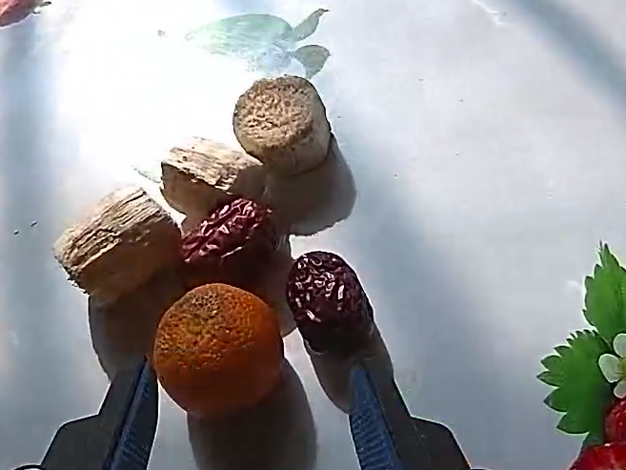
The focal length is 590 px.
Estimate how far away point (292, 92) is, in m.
0.172
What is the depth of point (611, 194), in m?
0.149
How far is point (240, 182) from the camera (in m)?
0.159
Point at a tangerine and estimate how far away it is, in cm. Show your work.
Pixel: (217, 354)
Opposite edges: (202, 285), (230, 411)
Size in the image = √((230 - 202)² + (411 - 285)²) = 129 px
Physical size ≈ 3.0 cm
Depth = focal length × physical size / size in the image = 590 × 3.0 / 129 = 13.7 cm
